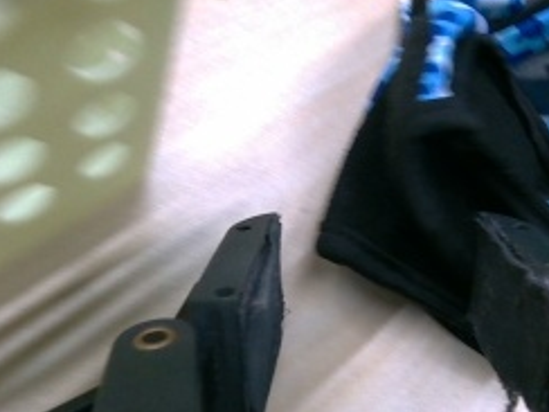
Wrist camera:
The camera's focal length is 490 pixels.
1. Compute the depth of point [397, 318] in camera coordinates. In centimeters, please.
Around 12.3 centimeters.
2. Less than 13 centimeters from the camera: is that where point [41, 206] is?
Yep.
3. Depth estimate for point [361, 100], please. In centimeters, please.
The camera is 15.0 centimeters from point [361, 100].
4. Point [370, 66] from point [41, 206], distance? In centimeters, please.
Around 10.7 centimeters, point to point.
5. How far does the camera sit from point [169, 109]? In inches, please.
Roughly 5.1 inches from the viewpoint.
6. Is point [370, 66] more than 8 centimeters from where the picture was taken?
Yep.
